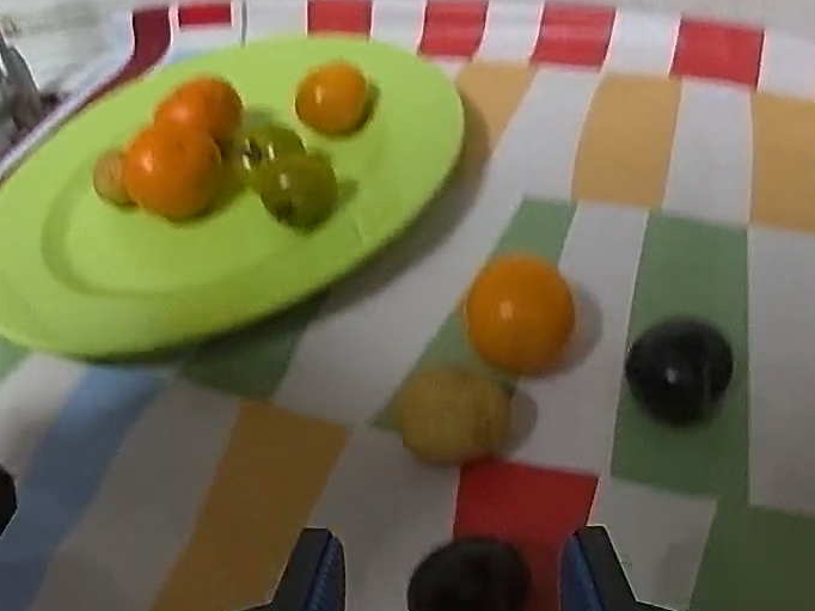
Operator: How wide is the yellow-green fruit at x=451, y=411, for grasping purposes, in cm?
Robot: I'd estimate 2.9 cm.
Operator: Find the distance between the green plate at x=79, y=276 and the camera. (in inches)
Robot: That's 10.3 in.
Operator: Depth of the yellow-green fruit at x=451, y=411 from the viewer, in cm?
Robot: Somewhere near 18.3 cm.
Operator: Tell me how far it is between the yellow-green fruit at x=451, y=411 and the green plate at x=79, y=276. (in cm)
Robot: My estimate is 17.2 cm.
